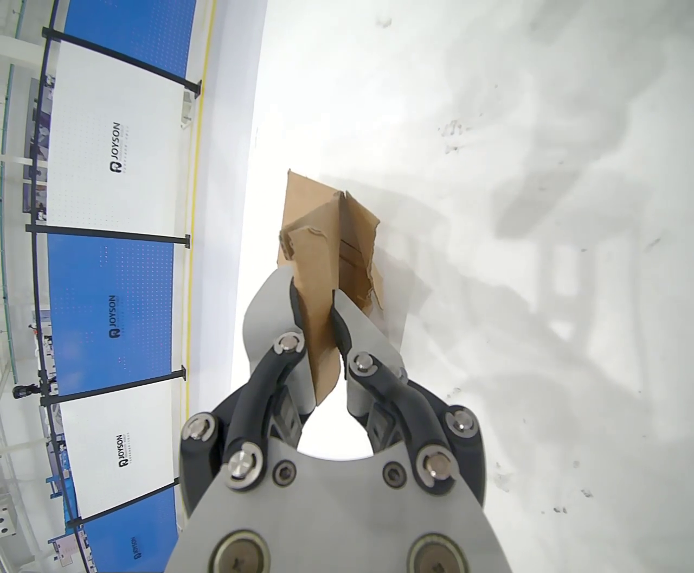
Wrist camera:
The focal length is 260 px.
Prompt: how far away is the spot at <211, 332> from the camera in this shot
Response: 2.13 m.

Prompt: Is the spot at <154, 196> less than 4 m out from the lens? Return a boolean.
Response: True

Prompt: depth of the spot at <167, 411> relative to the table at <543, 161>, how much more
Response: 2.46 m.

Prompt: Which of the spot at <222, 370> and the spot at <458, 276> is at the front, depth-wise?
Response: The spot at <458, 276>.

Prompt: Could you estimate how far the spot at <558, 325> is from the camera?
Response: 0.15 m.

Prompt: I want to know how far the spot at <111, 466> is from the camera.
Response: 2.33 m.

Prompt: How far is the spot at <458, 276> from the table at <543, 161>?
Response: 0.09 m.

